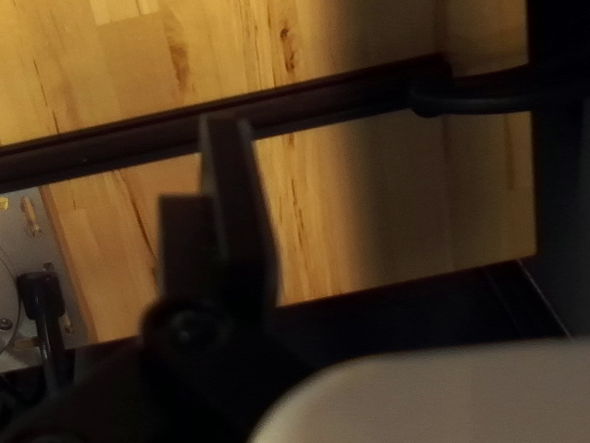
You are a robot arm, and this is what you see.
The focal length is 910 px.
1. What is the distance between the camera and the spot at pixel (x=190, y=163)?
about 52.1 centimetres
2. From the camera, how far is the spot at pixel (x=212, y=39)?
about 48.7 centimetres
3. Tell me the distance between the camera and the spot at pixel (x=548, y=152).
about 72.7 centimetres
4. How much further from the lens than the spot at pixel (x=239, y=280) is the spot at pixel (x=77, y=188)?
about 41.2 centimetres
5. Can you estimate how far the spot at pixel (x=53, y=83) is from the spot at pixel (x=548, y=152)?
about 40.1 centimetres
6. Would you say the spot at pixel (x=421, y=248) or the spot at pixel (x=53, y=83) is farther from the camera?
the spot at pixel (x=421, y=248)
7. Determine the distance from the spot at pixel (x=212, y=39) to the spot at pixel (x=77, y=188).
about 11.9 centimetres
